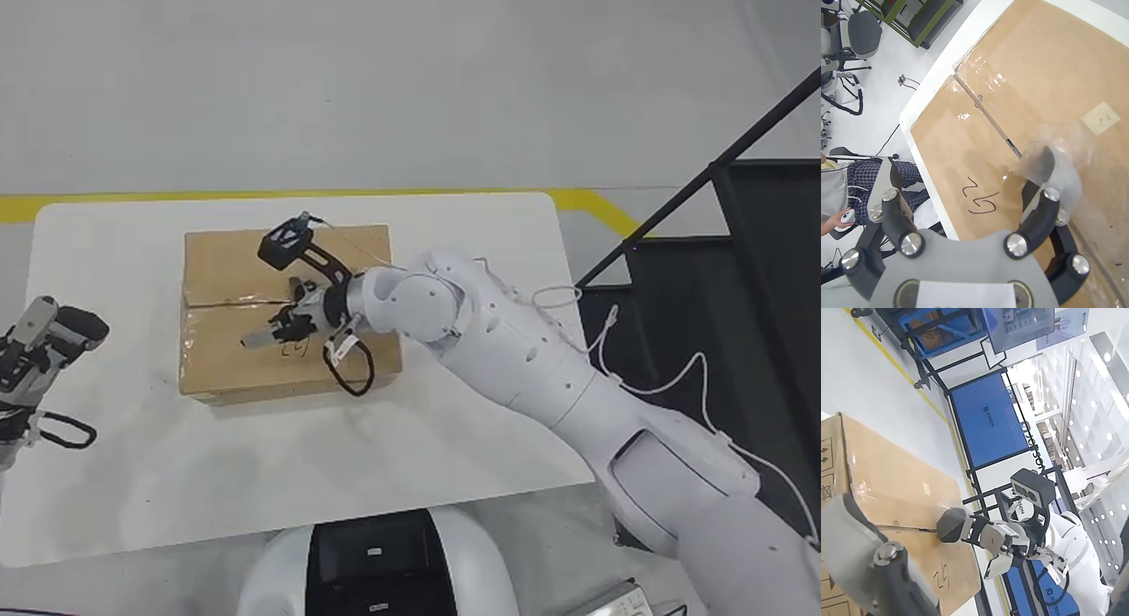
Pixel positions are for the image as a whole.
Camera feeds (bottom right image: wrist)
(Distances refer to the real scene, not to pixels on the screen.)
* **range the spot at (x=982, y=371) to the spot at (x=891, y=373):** 169 cm.
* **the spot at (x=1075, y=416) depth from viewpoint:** 653 cm.
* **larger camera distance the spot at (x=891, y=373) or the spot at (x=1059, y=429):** The spot at (x=1059, y=429).
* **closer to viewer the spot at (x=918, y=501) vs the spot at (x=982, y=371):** The spot at (x=918, y=501).
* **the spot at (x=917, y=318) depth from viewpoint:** 279 cm.
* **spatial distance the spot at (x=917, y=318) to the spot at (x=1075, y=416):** 510 cm.
